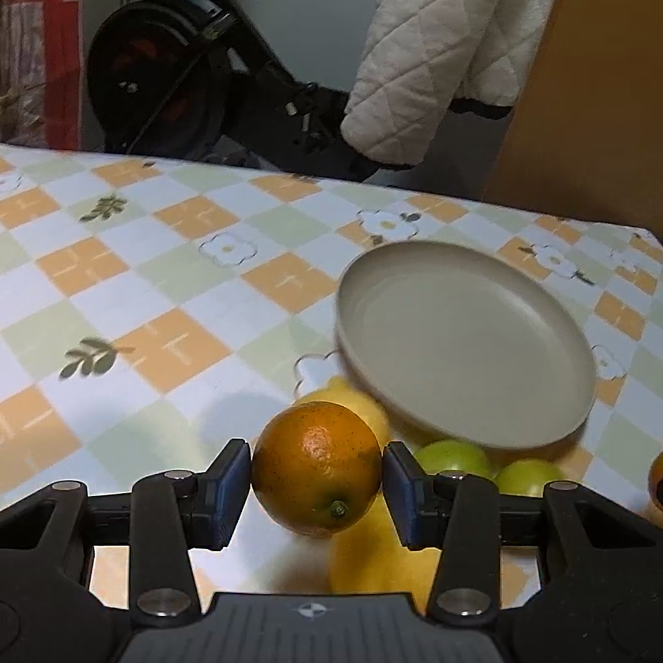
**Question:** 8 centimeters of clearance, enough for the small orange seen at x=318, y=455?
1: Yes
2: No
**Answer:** 1: Yes

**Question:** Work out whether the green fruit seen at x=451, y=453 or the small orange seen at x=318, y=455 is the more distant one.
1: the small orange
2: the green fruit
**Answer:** 2: the green fruit

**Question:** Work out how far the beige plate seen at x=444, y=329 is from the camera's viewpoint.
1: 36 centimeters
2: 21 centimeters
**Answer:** 1: 36 centimeters

